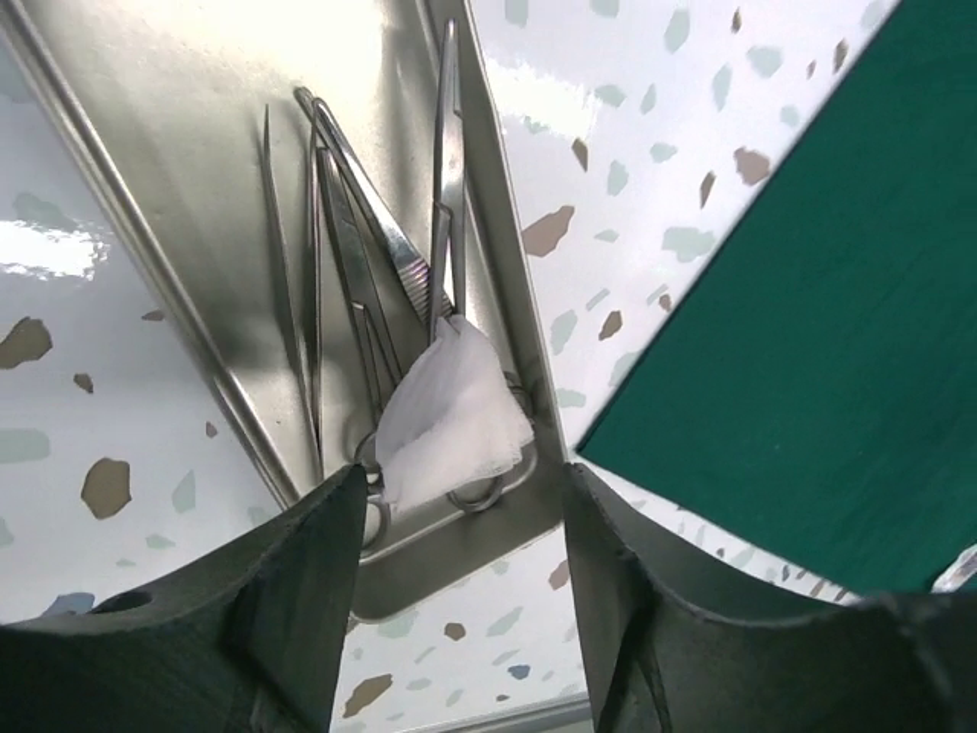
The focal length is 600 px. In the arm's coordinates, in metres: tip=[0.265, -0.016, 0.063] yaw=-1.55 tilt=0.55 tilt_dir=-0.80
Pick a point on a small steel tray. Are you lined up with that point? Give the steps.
Small steel tray: pixel (154, 87)
Going straight down, the gripper lands at: (444, 438)
Gap right in the image ≈ -0.053 m
Gap up in the image ≈ 0.085 m
Image right, in the arm's axes = (cos(yaw), sin(yaw)) = (cos(-1.55), sin(-1.55)) = (0.021, -1.000)
Image up, in the arm's axes = (-sin(yaw), cos(yaw)) = (1.000, 0.021)
Move = gap right * image right + gap up * image up = -0.053 * (0.021, -1.000) + 0.085 * (1.000, 0.021) = (0.084, 0.055) m
New position = tip + move = (0.265, -0.016) + (0.084, 0.055) = (0.349, 0.039) m
Length of the move = sqrt(0.084^2 + 0.055^2) = 0.100 m
Lined up (within 0.02 m)? 0.100 >= 0.02, so no
